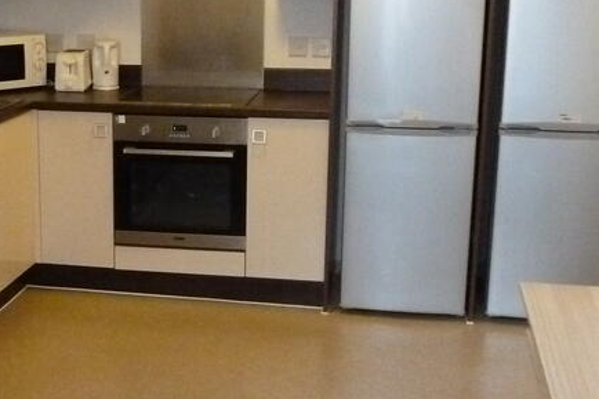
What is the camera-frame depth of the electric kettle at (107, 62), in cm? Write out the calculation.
Edges: (105, 39), (105, 91)
True size across the view: about 25.8 cm
Size in the image = 91 - 39 = 52 px
Focal length: about 1020 px
Depth = focal length * true size / size in the image = 1020 * 25.8 / 52 = 506.1 cm
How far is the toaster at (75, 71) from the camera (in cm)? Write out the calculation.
Edges: (72, 49), (72, 92)
True size across the view: about 20.9 cm
Size in the image = 92 - 49 = 43 px
Depth = focal length * true size / size in the image = 1020 * 20.9 / 43 = 495.8 cm
